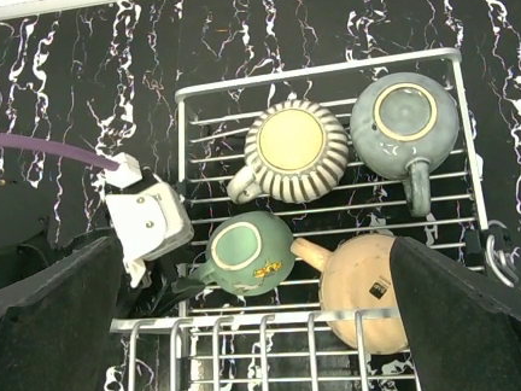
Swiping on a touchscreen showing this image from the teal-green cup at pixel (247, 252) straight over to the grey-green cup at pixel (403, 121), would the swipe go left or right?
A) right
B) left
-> A
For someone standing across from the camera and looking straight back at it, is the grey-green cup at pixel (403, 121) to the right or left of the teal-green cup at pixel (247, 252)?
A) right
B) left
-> B
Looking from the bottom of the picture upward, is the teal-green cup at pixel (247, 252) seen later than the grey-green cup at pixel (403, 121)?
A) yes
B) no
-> B
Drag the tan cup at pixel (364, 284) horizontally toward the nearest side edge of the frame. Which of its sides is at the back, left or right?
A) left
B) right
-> A
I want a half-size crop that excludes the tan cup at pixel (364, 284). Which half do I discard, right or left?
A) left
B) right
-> B
